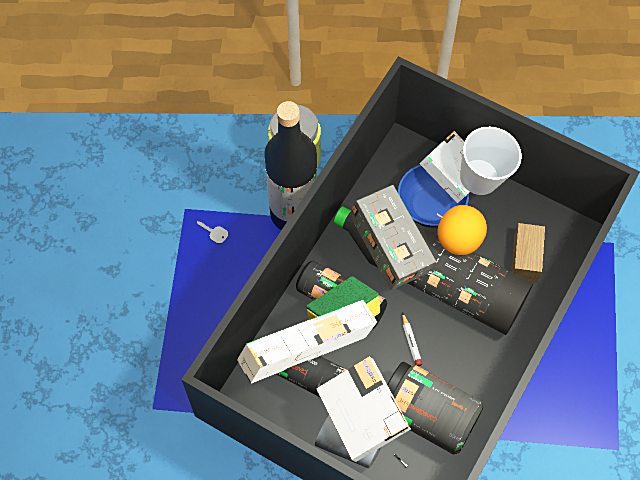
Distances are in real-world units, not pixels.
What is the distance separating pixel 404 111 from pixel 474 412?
52.2cm

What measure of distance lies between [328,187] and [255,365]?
339 millimetres

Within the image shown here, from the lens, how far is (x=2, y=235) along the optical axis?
1.757m

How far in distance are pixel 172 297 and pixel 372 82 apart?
1.343 meters

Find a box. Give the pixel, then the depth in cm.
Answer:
(447, 166), 171.0 cm

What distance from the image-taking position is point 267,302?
1.646 meters

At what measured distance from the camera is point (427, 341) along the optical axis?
65.88 inches

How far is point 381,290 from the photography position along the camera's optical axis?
1.710 meters

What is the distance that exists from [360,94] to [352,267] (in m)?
1.233

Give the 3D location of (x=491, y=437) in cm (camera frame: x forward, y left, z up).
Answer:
(143.9, -22.3, -25.6)

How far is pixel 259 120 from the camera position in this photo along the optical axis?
184.7 centimetres

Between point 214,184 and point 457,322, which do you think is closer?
point 457,322

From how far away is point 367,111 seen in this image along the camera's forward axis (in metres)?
1.654

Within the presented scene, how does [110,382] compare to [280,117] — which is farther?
[110,382]

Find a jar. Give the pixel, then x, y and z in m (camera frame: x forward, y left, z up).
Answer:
[434, 407], at (1.542, -0.159, -0.233)

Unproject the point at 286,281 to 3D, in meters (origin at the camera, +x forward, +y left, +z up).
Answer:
(1.690, 0.051, -0.063)

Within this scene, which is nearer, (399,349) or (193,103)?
(399,349)

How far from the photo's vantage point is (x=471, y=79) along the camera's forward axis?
9.526ft

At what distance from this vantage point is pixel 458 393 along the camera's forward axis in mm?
1559
